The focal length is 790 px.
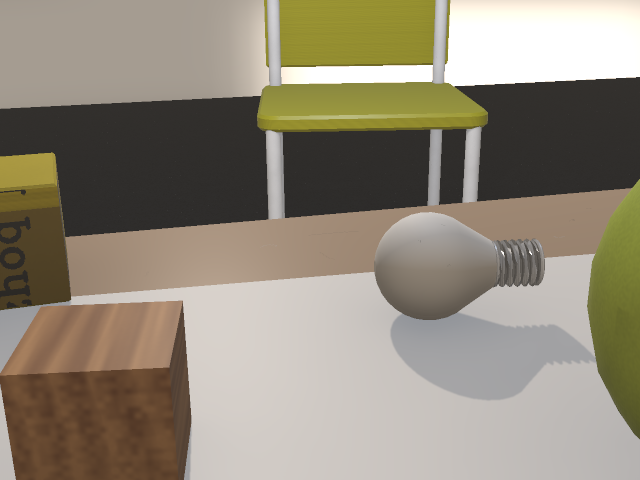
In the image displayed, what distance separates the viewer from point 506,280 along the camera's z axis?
22.3 centimetres

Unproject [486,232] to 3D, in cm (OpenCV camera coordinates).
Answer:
(6.4, -0.3, 30.3)

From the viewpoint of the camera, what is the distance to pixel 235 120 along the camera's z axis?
386.4 centimetres

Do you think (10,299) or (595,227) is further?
(595,227)

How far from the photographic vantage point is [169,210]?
8.083ft

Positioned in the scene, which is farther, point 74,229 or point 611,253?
point 74,229

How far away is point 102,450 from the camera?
0.478ft

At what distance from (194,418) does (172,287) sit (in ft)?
0.27

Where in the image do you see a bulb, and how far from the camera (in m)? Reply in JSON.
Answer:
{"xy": [448, 265], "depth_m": 0.211}

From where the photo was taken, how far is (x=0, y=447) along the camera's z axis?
17.0 centimetres

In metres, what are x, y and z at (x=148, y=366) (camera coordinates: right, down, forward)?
(-0.031, 0.023, 0.142)

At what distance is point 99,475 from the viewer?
0.15m

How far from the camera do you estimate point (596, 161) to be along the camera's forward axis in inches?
118.43

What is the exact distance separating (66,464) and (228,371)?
0.197 ft

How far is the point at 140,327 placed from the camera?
0.515 ft

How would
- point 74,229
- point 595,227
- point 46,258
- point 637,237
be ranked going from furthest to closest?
1. point 74,229
2. point 595,227
3. point 46,258
4. point 637,237

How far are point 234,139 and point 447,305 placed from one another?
329.0 centimetres
